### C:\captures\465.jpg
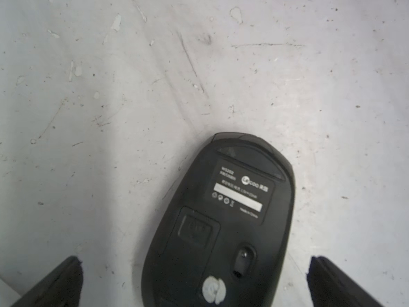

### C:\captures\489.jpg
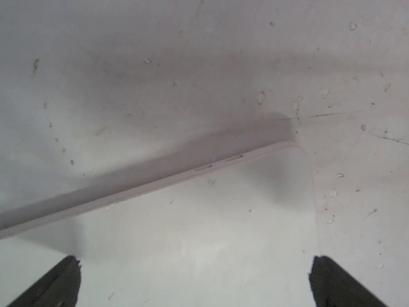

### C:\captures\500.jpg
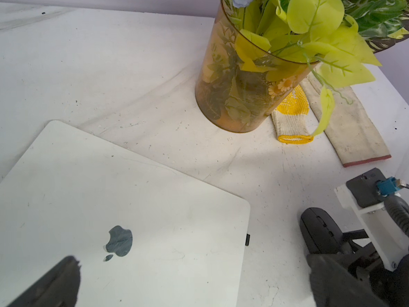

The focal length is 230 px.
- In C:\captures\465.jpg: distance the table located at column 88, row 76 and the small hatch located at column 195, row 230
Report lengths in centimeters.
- 10.5 cm
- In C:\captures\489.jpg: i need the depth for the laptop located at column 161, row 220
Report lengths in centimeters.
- 11.5 cm
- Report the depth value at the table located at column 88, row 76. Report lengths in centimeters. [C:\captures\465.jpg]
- 13.9 cm
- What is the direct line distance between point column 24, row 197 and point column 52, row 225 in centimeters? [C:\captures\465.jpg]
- 2.3 cm
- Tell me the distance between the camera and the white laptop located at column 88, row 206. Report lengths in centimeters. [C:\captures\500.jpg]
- 28.7 cm
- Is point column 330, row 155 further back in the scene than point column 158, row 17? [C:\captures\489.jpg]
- yes
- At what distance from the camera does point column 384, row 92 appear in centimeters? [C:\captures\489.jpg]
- 11.8 cm
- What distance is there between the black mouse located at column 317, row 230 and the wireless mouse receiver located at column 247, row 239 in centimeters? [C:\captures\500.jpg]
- 10.7 cm
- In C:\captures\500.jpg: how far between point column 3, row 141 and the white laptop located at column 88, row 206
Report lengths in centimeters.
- 14.2 cm
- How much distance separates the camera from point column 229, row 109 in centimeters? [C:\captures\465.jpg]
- 13.9 cm
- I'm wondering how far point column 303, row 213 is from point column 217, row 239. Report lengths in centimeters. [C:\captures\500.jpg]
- 14.9 cm
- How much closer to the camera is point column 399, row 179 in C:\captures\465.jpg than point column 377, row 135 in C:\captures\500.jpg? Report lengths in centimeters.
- 36.9 cm
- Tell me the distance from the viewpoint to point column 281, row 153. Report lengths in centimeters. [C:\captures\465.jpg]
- 13.9 cm
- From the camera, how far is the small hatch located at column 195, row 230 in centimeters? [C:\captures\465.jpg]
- 11.2 cm
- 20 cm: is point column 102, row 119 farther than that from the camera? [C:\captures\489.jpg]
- no
